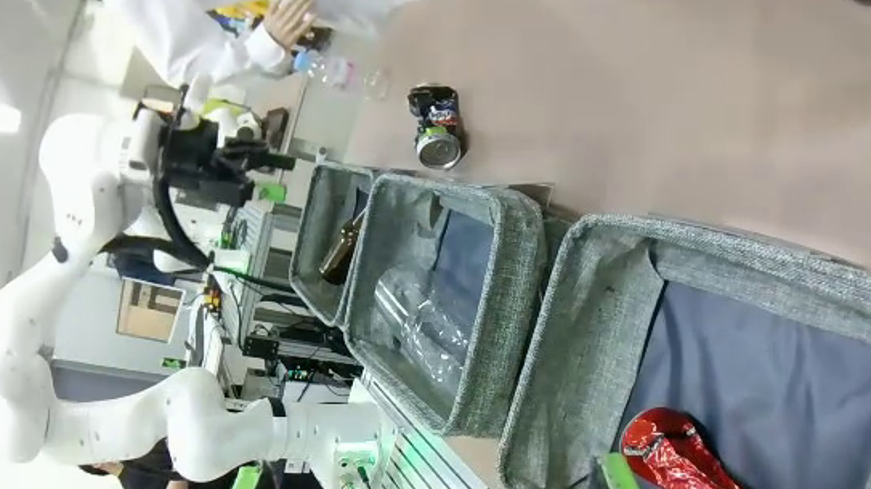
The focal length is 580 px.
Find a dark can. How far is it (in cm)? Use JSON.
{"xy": [440, 141], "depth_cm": 70.5}
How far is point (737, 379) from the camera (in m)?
0.35
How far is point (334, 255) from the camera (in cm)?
91.6
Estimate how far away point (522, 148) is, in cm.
61.3
